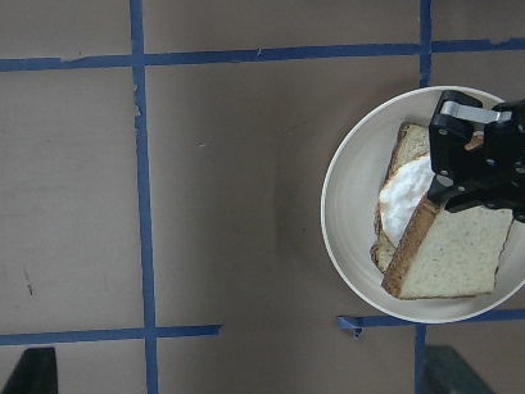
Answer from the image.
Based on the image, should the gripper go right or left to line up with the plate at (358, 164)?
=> right
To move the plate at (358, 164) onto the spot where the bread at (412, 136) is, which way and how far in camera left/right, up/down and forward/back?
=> right: 4.0 centimetres, up: 2.4 centimetres, back: 1.6 centimetres
